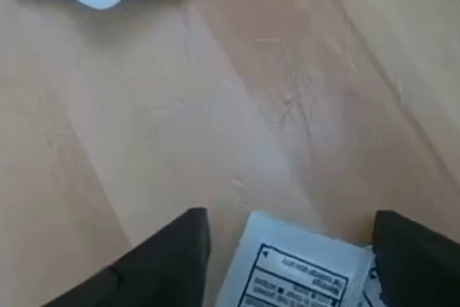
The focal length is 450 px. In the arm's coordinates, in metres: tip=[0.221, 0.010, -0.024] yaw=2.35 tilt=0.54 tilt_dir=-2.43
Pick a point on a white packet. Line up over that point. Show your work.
White packet: pixel (290, 296)
Spot straight below the gripper: (290, 224)
Error right in the picture: about 0.000 m
Error up in the picture: about -0.017 m
Picture right, in the arm's axes = (cos(yaw), sin(yaw)) = (cos(2.35), sin(2.35)) = (-0.703, 0.711)
Picture up, in the arm's axes = (-sin(yaw), cos(yaw)) = (-0.711, -0.703)
Move = error right * picture right + error up * picture up = 0.000 * (-0.703, 0.711) + (-0.017) * (-0.711, -0.703) = (0.012, 0.012) m
Target = tip + move = (0.221, 0.010) + (0.012, 0.012) = (0.233, 0.022) m
Length of the move = sqrt(0.012^2 + 0.012^2) = 0.017 m
Lined up already (within 0.02 m)? 0.017 < 0.02, so yes
